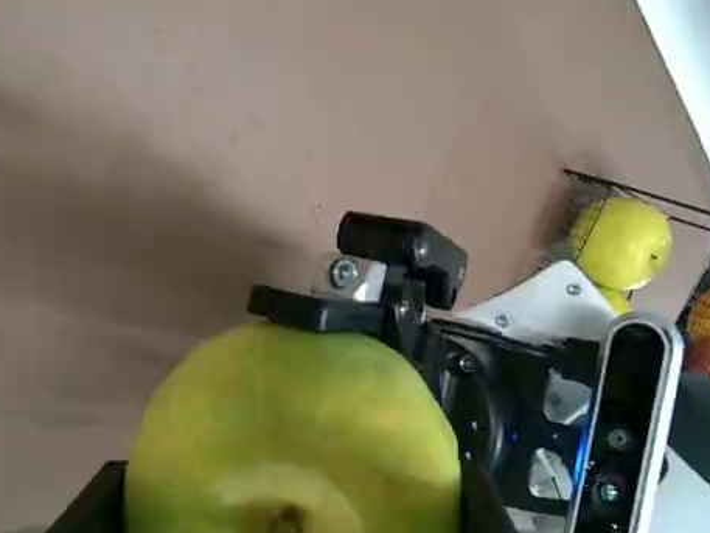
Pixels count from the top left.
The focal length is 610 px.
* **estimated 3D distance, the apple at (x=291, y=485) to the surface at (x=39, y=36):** 337 mm
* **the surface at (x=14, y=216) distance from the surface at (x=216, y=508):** 325 mm
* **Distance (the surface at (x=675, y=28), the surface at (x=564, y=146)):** 232 mm
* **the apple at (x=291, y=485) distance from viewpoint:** 120 mm
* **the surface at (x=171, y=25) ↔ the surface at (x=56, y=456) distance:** 328 mm
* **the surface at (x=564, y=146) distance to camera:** 723 mm
